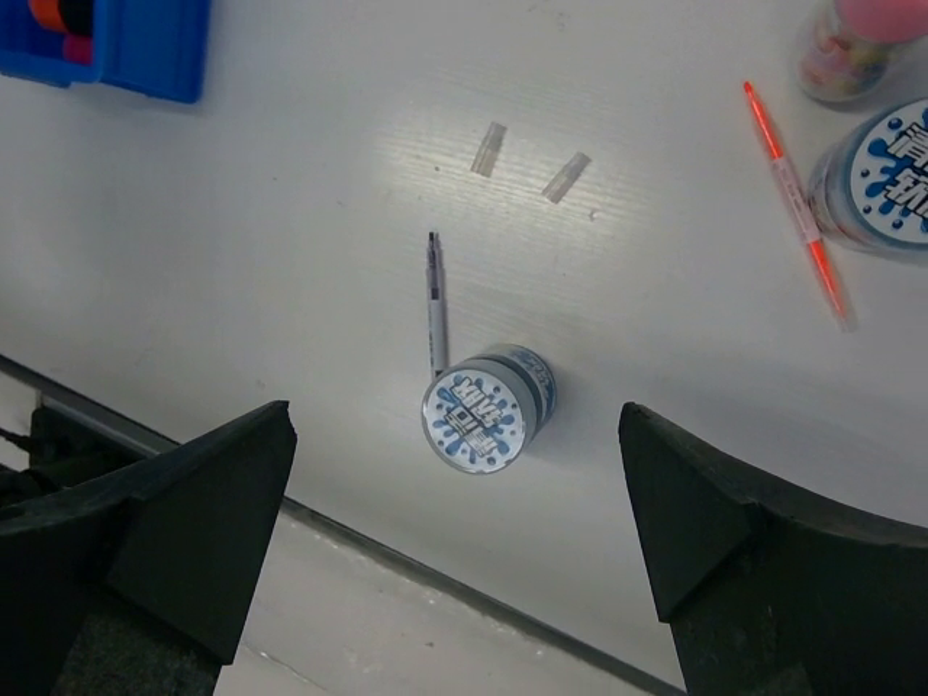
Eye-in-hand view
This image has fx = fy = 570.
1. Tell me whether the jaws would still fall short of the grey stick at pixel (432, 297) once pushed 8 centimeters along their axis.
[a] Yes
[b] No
[a] Yes
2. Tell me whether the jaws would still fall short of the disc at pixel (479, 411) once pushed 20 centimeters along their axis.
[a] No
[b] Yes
[a] No
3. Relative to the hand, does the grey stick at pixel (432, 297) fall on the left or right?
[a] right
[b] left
[b] left
